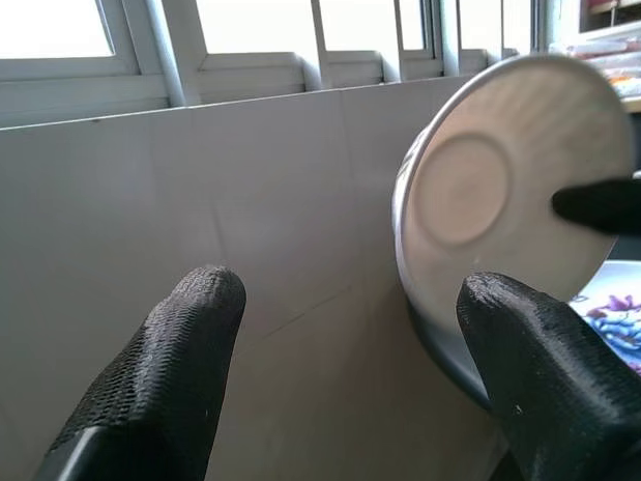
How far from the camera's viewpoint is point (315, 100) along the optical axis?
453mm

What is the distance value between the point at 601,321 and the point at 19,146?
49.5 centimetres

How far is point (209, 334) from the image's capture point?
7.8 cm

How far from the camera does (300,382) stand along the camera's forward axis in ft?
1.618

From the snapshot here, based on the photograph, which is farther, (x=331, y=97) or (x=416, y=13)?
(x=416, y=13)

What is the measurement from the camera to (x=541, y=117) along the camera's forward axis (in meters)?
0.258

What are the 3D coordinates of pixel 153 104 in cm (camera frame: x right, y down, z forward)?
(-16.3, -13.3, 41.2)

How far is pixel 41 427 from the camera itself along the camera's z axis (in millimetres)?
304

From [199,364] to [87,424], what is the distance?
1.8 cm

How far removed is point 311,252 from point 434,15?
576 mm

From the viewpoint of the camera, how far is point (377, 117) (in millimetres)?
530

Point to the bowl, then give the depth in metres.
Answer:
(507,192), 0.275 metres

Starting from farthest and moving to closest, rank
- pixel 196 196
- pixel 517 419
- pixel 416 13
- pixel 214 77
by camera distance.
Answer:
pixel 416 13 → pixel 214 77 → pixel 196 196 → pixel 517 419

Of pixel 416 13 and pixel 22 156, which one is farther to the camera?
pixel 416 13

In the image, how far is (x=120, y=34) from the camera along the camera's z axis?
39.1 centimetres

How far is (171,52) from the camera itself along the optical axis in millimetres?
398

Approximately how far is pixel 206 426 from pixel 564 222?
26.8 centimetres

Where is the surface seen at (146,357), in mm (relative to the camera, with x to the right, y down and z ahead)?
(-27, 18, 66)
